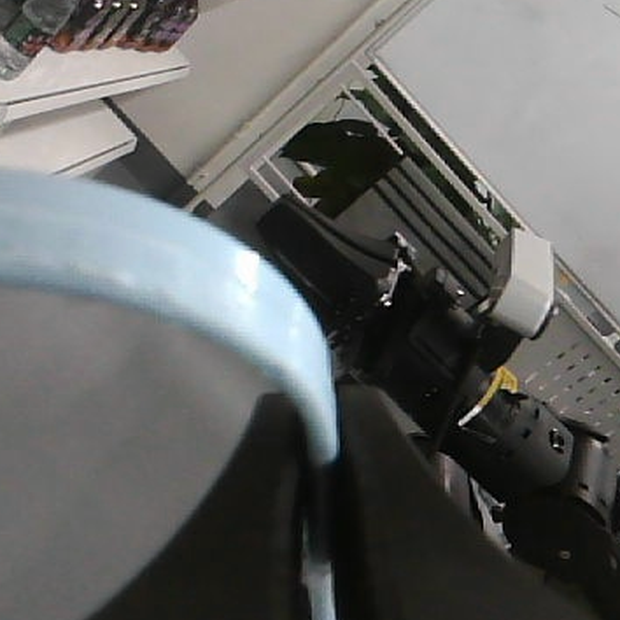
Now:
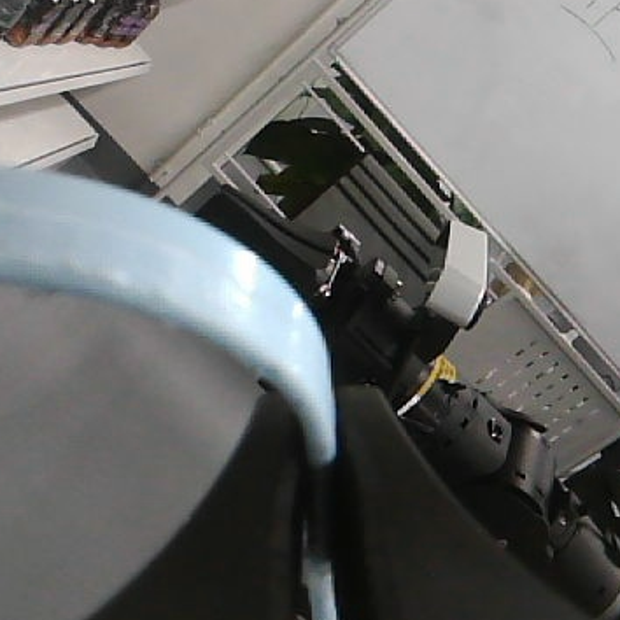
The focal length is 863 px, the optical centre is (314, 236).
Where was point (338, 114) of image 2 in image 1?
[375, 116]
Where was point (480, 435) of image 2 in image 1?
[542, 445]
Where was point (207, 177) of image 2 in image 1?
[244, 180]
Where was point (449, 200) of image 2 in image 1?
[486, 201]
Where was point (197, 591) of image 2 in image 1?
on the gripper
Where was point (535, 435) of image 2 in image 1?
[596, 445]
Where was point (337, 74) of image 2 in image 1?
[374, 76]
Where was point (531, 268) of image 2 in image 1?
[571, 270]
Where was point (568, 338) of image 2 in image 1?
[610, 341]
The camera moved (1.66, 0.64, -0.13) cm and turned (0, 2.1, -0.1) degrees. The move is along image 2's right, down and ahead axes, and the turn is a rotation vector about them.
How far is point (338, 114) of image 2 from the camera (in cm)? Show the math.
Match in image 1: (375, 116)
Lens distortion: small
With the camera's turn undone = (375, 116) rotated by (0, -2.1, 0.1) degrees = (343, 116)
Shift in x = 343 - 338 = 5 px, too small to triangulate
Estimated depth ≈ 222.9 cm
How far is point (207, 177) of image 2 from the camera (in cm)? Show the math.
Match in image 1: (244, 180)
Lens distortion: small
With the camera's turn undone = (244, 180) rotated by (0, -2.1, 0.1) degrees = (212, 180)
Shift in x = 212 - 207 = 5 px, too small to triangulate
Estimated depth ≈ 247.3 cm
